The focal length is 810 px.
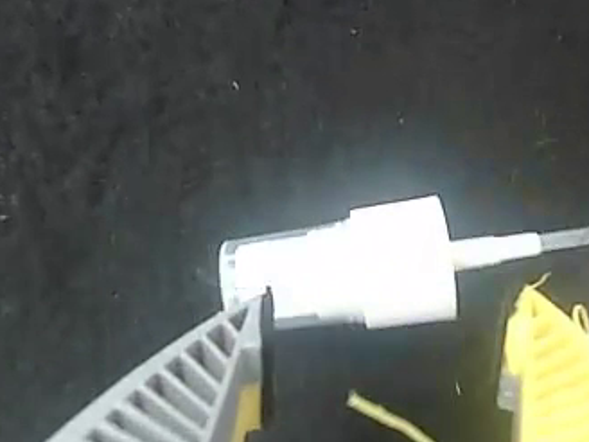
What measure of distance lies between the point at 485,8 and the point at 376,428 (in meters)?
0.086

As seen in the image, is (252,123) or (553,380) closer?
(553,380)

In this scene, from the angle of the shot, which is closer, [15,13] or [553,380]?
[553,380]

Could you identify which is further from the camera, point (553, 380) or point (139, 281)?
point (139, 281)

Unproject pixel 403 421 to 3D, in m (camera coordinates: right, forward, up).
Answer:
(0.021, 0.157, -0.038)

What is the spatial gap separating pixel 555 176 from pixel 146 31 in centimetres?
8.7

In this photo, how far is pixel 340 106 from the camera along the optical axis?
16.2 cm

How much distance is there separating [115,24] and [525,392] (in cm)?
10.7

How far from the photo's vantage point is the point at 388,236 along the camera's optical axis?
0.482 feet

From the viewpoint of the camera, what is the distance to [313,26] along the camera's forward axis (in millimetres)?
164

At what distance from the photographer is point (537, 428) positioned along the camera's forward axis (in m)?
0.100

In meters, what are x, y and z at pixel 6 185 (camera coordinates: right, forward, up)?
(-0.055, 0.163, 0.007)

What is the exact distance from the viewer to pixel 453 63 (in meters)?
0.162

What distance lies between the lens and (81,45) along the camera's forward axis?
0.165 m

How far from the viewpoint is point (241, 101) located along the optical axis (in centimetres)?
16.3

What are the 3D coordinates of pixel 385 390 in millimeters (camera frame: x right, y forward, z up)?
(17, 157, -33)

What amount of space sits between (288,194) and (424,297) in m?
0.035

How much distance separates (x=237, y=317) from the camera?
0.124 meters

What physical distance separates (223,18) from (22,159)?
4.8 centimetres

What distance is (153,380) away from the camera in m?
0.109

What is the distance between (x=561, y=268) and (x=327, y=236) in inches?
1.86
